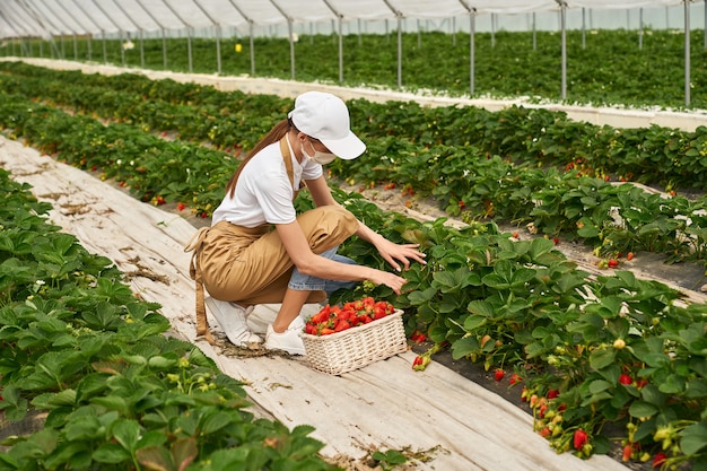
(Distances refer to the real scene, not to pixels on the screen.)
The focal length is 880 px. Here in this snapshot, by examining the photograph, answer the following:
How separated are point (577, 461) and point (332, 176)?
18.6ft

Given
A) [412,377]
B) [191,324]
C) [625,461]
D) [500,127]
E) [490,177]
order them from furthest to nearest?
[500,127] → [490,177] → [191,324] → [412,377] → [625,461]

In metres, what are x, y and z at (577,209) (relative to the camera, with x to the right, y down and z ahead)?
(1.38, -0.16, 5.40)

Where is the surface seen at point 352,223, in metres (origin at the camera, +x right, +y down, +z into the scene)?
(0.00, -0.06, 3.96)

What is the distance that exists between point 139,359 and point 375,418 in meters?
0.97

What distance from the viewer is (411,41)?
2273 cm

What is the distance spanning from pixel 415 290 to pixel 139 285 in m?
1.99

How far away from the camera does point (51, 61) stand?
1091 inches

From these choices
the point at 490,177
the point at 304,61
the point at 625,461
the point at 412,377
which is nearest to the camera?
the point at 625,461

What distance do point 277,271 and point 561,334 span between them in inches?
52.2

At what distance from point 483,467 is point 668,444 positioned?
2.07ft

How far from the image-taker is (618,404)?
282cm

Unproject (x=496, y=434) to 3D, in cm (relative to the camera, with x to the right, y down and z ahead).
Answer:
(52, 72, 316)

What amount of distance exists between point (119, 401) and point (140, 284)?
2864 millimetres

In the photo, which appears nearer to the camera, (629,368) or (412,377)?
(629,368)

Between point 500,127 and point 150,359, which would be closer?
point 150,359

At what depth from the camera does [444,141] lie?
354 inches

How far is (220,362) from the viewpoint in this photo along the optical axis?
3.94m

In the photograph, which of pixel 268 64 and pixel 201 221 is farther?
pixel 268 64

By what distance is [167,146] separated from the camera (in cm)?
809

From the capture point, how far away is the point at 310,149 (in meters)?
3.79

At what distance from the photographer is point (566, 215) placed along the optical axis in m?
5.39

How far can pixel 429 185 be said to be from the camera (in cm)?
698
